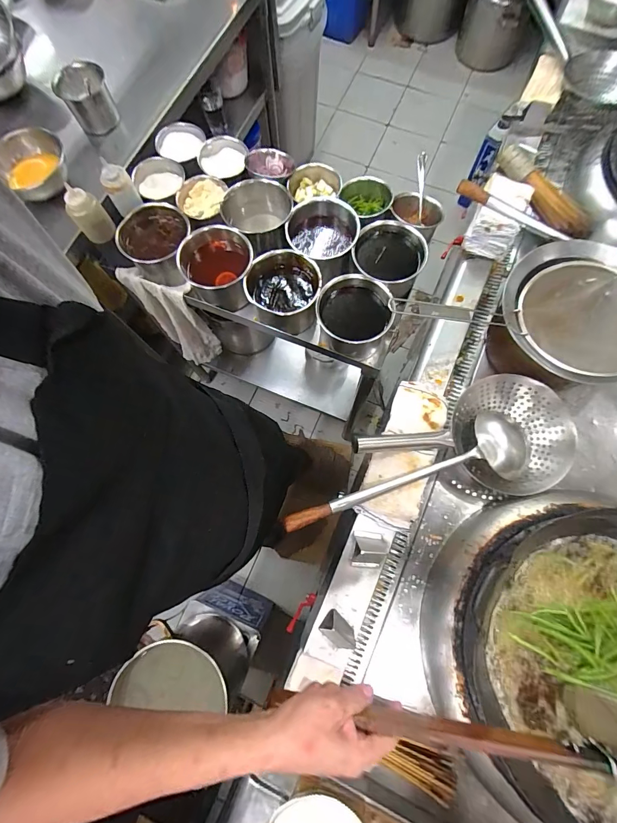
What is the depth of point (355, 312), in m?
0.690
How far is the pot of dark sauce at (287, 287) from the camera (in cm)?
79.2
